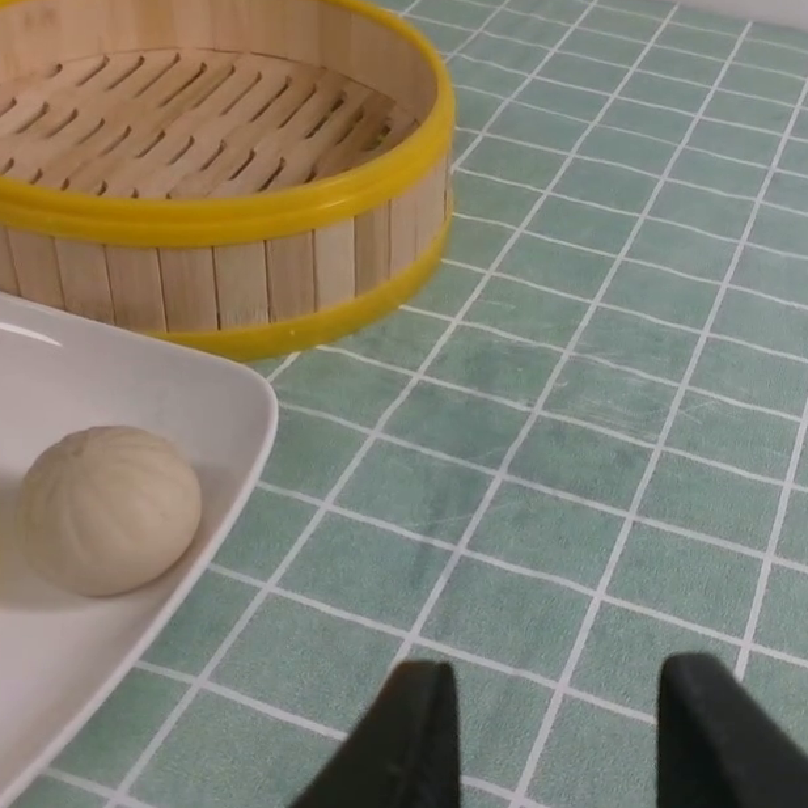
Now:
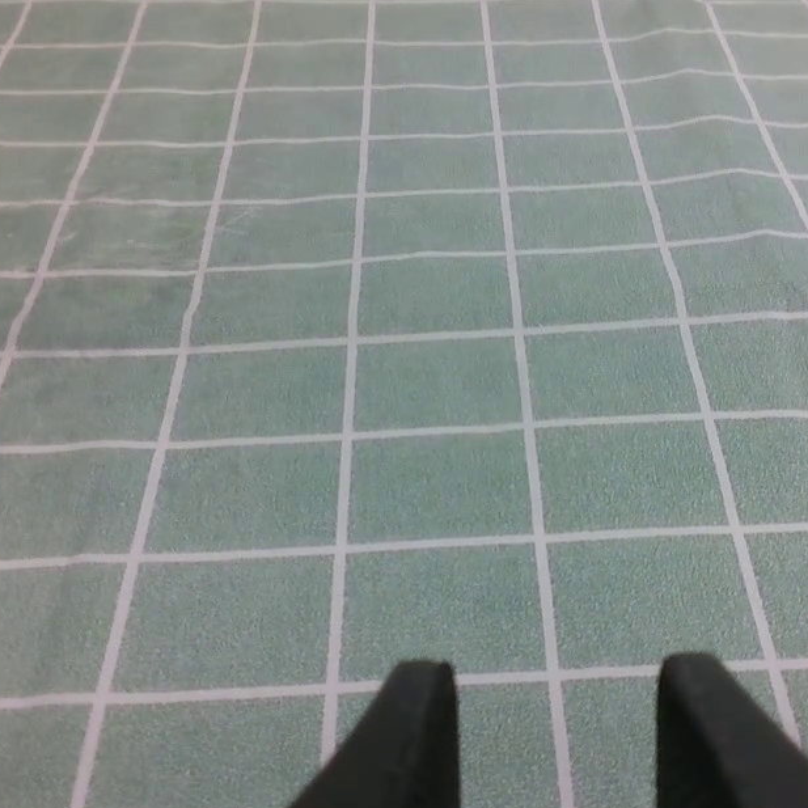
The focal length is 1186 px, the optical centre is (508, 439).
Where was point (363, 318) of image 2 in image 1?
[783, 541]
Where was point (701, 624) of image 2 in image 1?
out of view
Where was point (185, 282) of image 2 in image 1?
[644, 453]
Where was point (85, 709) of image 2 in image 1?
[505, 803]
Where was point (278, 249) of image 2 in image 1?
[726, 449]
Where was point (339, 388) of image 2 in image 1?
[749, 597]
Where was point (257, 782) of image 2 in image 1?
out of view
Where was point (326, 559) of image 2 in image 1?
hidden
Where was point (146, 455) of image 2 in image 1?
[585, 600]
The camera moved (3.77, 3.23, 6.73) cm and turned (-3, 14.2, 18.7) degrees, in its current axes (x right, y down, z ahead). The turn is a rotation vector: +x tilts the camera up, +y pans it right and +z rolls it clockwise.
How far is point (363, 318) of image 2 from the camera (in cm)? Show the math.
Match in image 1: (783, 541)
Lens distortion: small
Without the rotation = (783, 541) rotated by (3, -14.2, -18.7) degrees = (497, 434)
Parallax in x = 497 - 363 = 134 px
Pixels from centre = 497 - 508 = -11 px
Depth = (focal length * move right - pixels from centre * move ahead) / parallax = (1186 * 3.77 - (-11) * 6.73) / 134 = (4471.22 - (-74.03)) / 134 = 4545.25 / 134 = 33.9 cm
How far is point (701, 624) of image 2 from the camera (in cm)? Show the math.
Match in image 1: out of view, so can't triangulate
Depth by eye: about 26.6 cm
